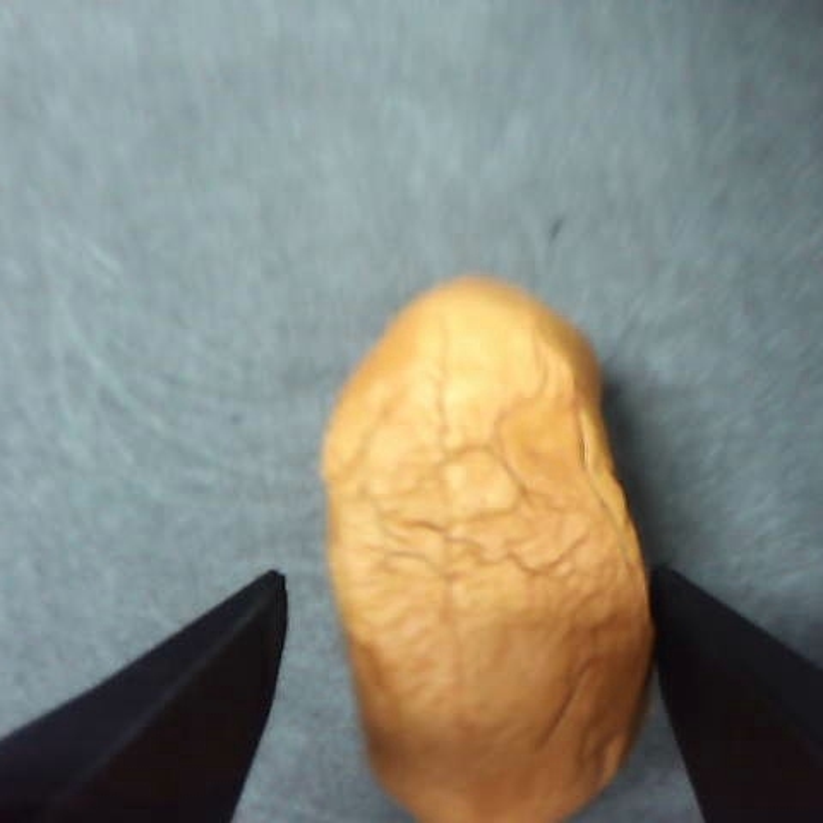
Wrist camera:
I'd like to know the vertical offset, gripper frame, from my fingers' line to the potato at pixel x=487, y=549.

Up: 1.5cm.

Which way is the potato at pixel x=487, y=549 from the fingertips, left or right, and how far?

Right: 0.2cm.

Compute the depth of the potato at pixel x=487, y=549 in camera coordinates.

10.8cm.

